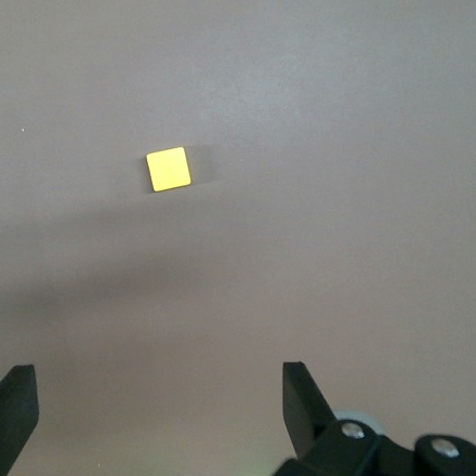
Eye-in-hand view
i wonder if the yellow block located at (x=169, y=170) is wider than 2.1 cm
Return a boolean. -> true
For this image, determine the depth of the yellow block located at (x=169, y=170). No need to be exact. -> It's roughly 22 in from the lens.
